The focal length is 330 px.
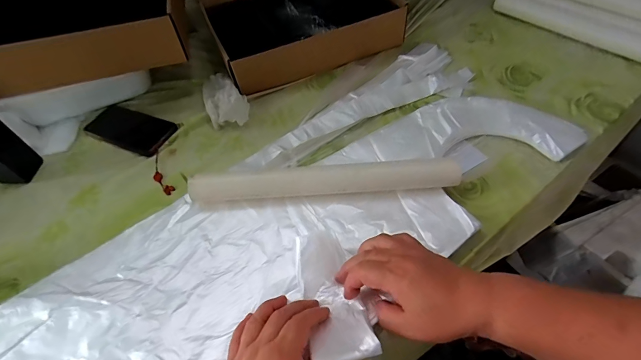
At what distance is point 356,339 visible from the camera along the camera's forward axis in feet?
1.017

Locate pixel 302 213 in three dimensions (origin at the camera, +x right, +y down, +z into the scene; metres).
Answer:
(-0.025, 0.045, 0.452)

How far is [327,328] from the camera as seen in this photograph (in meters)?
0.347

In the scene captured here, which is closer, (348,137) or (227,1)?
(348,137)

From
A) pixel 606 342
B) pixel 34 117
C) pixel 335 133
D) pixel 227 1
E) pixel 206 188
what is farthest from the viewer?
pixel 227 1

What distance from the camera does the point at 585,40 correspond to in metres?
0.639

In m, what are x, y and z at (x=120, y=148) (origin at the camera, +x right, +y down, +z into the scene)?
(-0.348, -0.056, 0.582)

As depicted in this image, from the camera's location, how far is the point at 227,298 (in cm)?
39.4

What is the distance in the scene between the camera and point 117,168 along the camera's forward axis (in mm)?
557

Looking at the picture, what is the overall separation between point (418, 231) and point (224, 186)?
0.261 m

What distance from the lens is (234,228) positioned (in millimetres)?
450

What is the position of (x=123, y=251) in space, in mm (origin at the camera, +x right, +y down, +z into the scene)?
(-260, 95, 442)

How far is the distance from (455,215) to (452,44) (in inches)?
16.86

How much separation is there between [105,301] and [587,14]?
936 millimetres

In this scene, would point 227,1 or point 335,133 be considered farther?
point 227,1

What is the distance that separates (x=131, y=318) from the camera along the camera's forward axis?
384 millimetres

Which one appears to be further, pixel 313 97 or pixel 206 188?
pixel 313 97

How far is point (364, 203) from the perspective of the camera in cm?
45.5

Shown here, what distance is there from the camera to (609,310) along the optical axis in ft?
0.897

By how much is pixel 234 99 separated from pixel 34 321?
0.408m

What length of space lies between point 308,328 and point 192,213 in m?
0.241

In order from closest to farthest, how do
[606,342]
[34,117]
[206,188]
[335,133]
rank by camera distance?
[606,342] → [206,188] → [335,133] → [34,117]

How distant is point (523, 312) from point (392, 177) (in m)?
0.206
